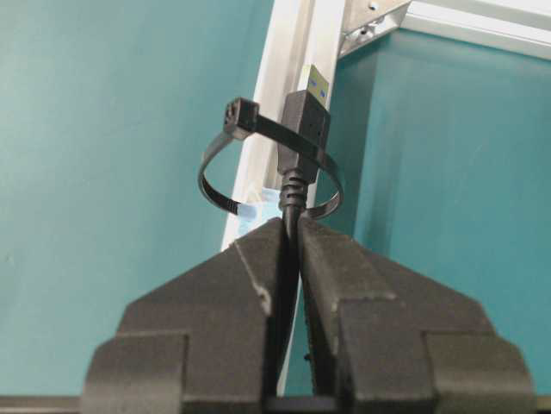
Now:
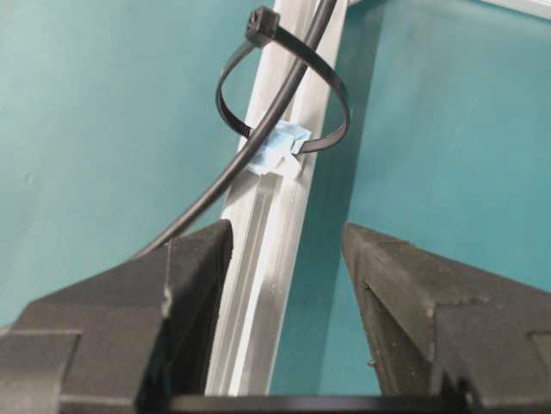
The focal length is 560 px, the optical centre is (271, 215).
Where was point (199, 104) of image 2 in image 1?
[187, 169]
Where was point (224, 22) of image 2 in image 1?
[211, 81]
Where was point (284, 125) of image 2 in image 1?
[273, 194]
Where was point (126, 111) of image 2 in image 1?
[110, 181]
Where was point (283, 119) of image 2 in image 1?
[272, 187]
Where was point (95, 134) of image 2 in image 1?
[79, 208]
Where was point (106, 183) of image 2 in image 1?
[91, 260]
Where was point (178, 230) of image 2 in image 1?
hidden
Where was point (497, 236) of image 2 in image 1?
[509, 296]
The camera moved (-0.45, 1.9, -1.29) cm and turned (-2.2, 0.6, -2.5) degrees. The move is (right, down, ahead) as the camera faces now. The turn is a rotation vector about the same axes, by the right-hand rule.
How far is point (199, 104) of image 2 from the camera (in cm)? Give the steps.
Match in image 1: (187, 169)
Lens distortion: small
Without the rotation = (187, 169) rotated by (2.2, -0.6, 2.5) degrees = (183, 143)
Parallax in y = 143 - 104 = 39 px
Pixels from centre = 143 - 215 = -72 px
Depth = (focal length * move down - pixels from centre * move ahead) / parallax = (560 * 1.9 - (-72) * (-1.29)) / 39 = (1064 - 92.88) / 39 = 971.12 / 39 = 24.9 cm
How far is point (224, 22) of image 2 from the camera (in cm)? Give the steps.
Match in image 1: (211, 81)
Lens distortion: small
Without the rotation = (211, 81) rotated by (2.2, -0.6, 2.5) degrees = (211, 55)
Parallax in y = 55 - 22 = 33 px
Pixels from centre = 55 - 215 = -160 px
Depth = (focal length * move down - pixels from centre * move ahead) / parallax = (560 * 1.9 - (-160) * (-1.29)) / 33 = (1064 - 206.4) / 33 = 857.6 / 33 = 26.0 cm
